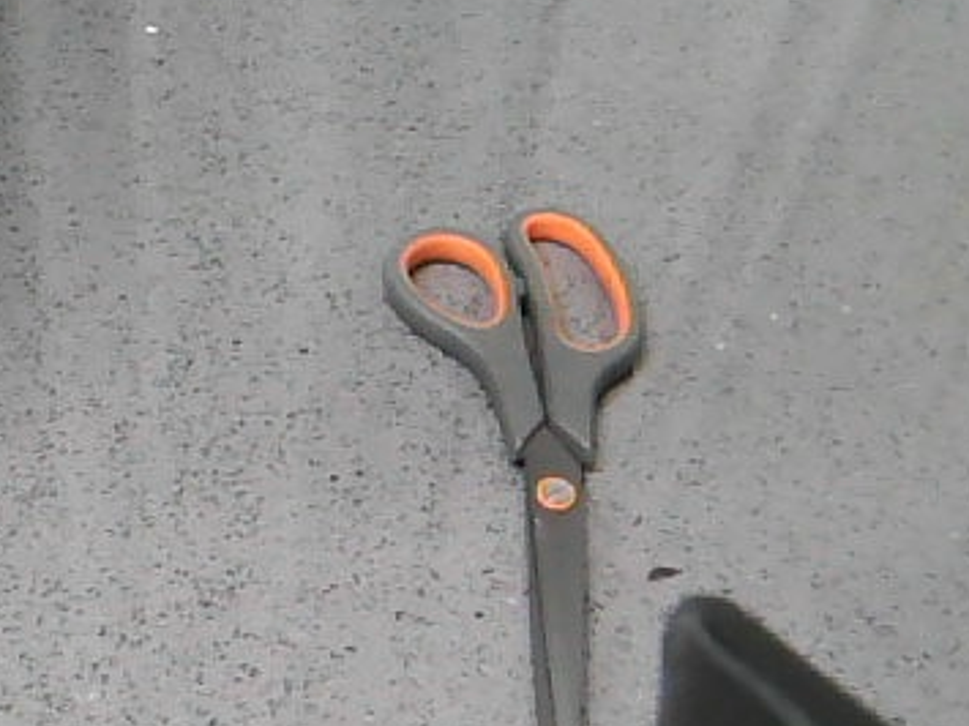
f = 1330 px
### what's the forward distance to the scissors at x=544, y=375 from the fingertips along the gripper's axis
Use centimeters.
25.2cm

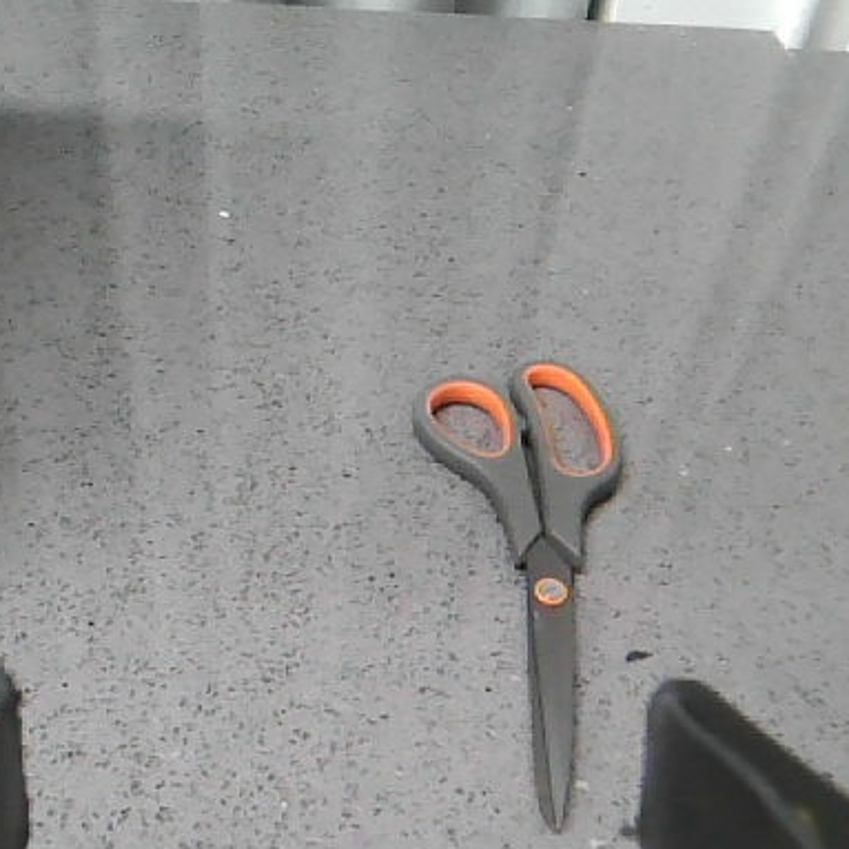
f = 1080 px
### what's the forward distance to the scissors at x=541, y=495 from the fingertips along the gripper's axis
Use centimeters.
25.5cm

